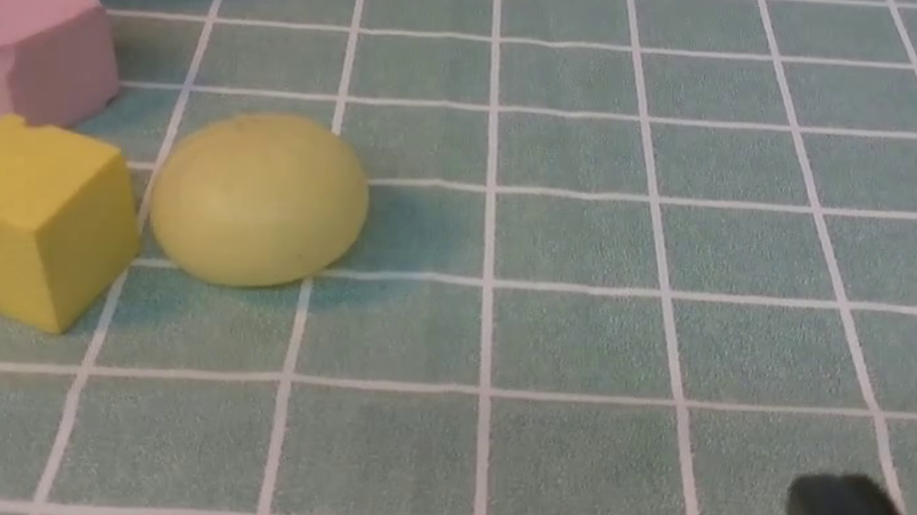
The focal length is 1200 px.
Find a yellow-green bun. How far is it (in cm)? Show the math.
Pixel: (257, 202)
Edge pixels: (151, 200), (367, 200)
Apparent span = 367 - 151 = 216 px
True span ~ 5.5 cm
Distance from the camera = focal length * true span / apparent span = 1200 * 5.5 / 216 = 30.6 cm
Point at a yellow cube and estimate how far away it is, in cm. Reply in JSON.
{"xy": [27, 206], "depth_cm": 28.5}
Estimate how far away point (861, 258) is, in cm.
34.5
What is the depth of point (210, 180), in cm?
30.1
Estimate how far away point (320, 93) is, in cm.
38.9
